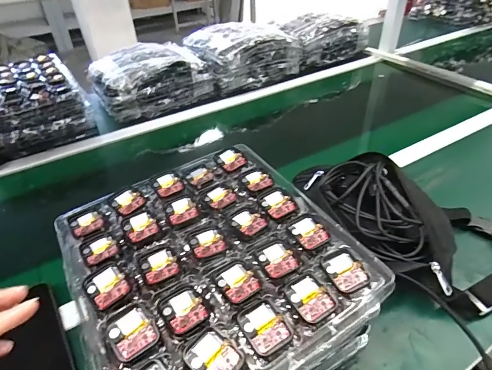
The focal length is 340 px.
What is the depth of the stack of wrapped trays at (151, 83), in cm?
95.8
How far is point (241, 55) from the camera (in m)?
0.992
